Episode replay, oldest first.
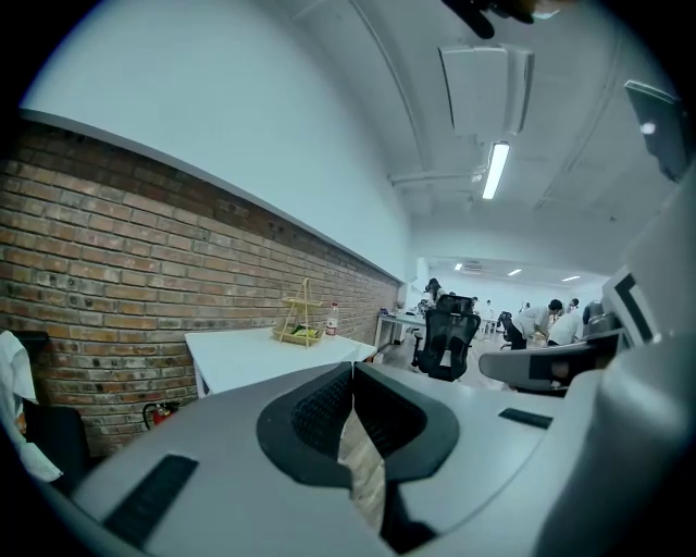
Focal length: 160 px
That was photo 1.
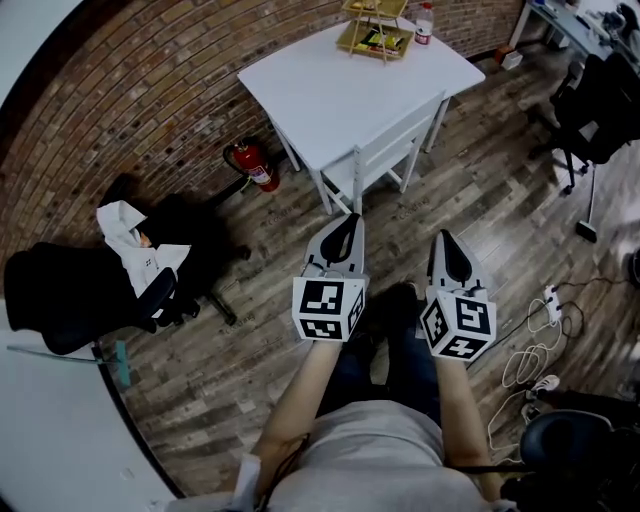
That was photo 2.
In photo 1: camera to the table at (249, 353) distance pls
I'd estimate 21.9 inches.
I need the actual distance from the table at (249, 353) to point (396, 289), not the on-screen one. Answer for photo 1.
Approximately 122.7 inches.
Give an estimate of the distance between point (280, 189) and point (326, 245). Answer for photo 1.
Somewhere around 24.7 inches.
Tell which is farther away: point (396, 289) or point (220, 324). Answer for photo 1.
Point (396, 289) sits farther back.
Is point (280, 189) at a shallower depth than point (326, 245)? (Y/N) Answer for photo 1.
Y.
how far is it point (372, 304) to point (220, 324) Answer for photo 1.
About 73.9 inches.
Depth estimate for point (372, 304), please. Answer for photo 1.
90.2 inches or so.
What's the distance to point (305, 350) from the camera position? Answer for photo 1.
28.4 inches or so.
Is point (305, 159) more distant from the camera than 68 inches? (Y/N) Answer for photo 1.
N.
